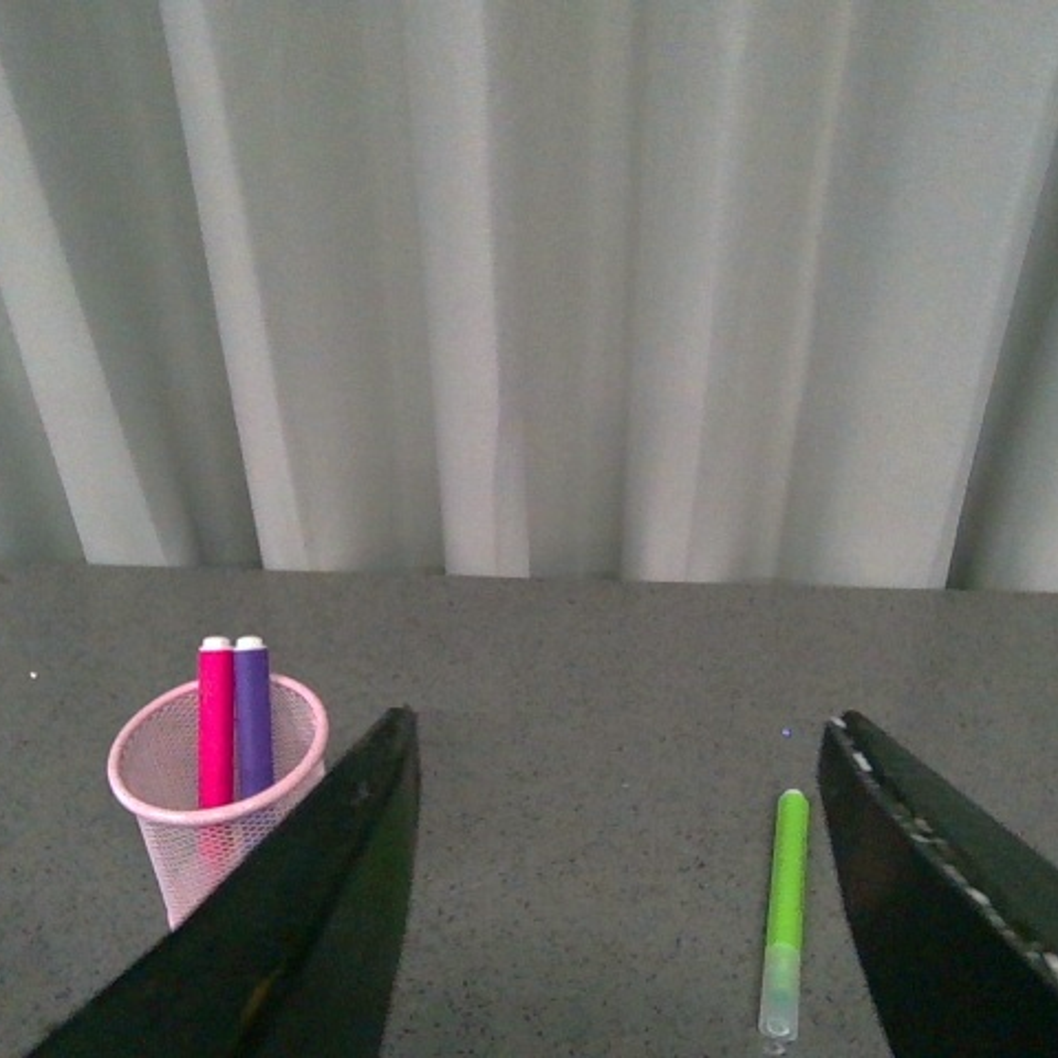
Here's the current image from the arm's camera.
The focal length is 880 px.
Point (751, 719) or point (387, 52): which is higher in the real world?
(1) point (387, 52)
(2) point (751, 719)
(1)
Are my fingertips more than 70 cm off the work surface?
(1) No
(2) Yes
(1)
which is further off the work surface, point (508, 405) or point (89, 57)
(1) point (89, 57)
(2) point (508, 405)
(1)
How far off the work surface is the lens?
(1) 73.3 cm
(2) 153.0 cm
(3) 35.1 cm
(3)
